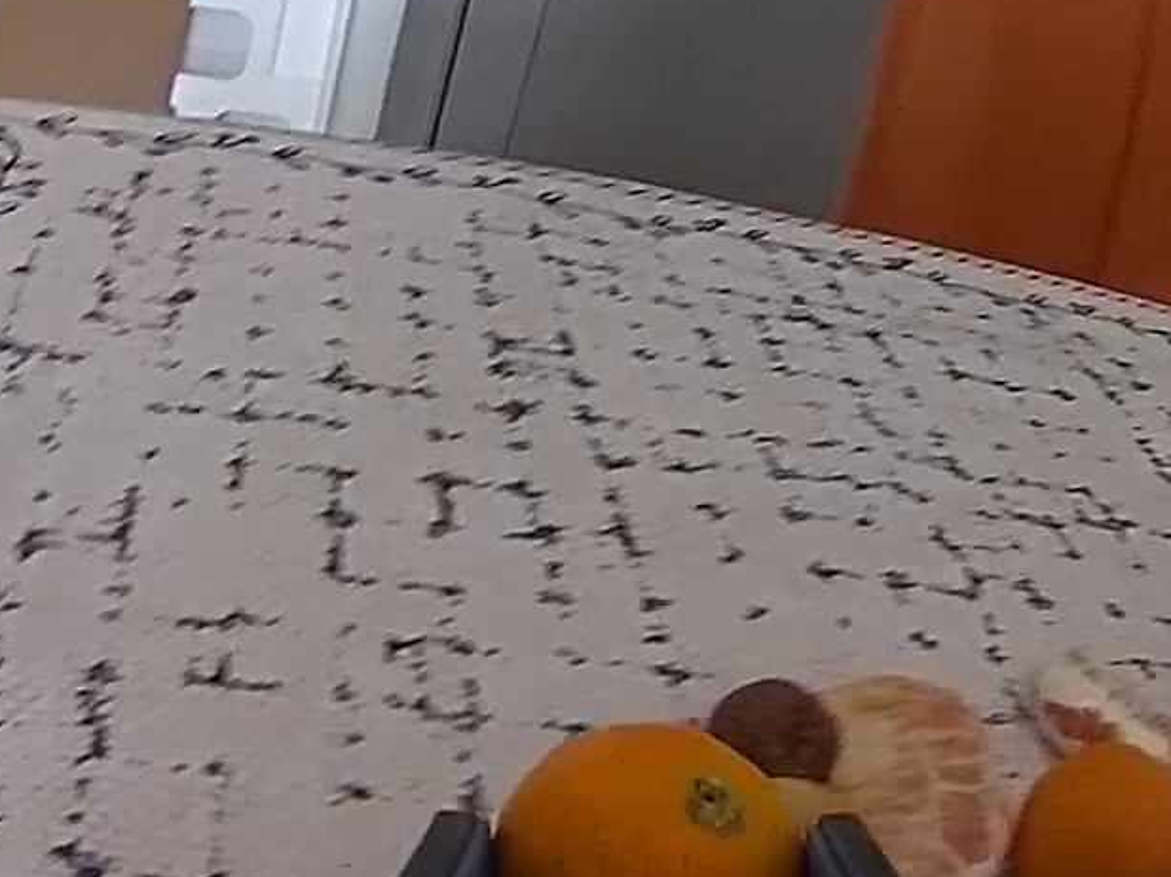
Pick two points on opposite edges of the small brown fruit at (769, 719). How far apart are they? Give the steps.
Physical size ≈ 2.3 cm
Opposite edges: (731, 692), (833, 764)
Size in pixels = sqrt((833 - 731)^2 + (764 - 692)^2) = 125 px
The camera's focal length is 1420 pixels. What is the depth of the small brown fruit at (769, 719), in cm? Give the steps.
Distance from the camera = focal length * physical size / size in pixels = 1420 * 2.3 / 125 = 26.1 cm
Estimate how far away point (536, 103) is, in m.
1.717
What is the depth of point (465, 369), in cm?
37.4
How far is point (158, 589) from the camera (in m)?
0.263
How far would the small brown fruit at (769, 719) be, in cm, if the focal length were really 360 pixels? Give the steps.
Distance from the camera = focal length * physical size / size in pixels = 360 * 2.3 / 125 = 6.6 cm
